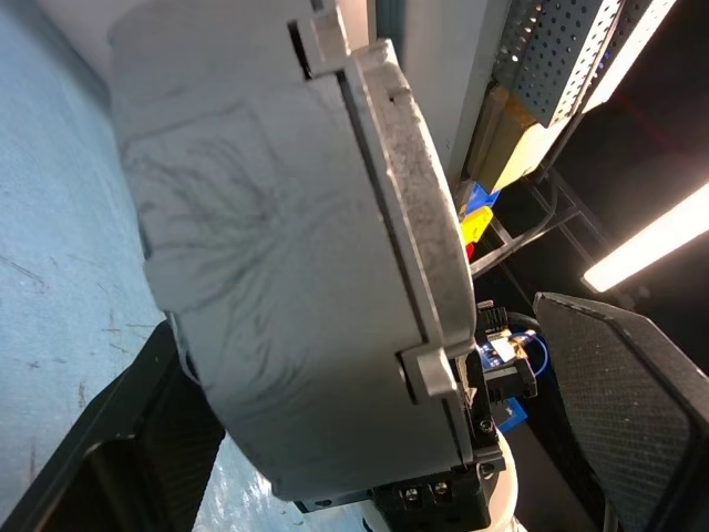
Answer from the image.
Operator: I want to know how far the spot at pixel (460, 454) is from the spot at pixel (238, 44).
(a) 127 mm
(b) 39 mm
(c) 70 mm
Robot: c
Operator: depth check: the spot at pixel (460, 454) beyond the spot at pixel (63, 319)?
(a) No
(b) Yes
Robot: a
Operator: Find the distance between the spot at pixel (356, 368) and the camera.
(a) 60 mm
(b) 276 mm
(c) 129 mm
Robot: a
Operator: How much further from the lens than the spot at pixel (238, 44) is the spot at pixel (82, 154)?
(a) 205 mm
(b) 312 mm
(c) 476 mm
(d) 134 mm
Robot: b
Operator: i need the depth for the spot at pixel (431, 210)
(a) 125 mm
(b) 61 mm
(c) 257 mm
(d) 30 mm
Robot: b
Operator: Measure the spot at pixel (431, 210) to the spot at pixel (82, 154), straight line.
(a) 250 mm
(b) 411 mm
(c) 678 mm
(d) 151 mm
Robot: b
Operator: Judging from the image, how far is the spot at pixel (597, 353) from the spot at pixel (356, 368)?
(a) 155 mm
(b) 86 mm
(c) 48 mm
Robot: c
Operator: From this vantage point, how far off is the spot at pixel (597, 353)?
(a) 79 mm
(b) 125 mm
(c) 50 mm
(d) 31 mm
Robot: a
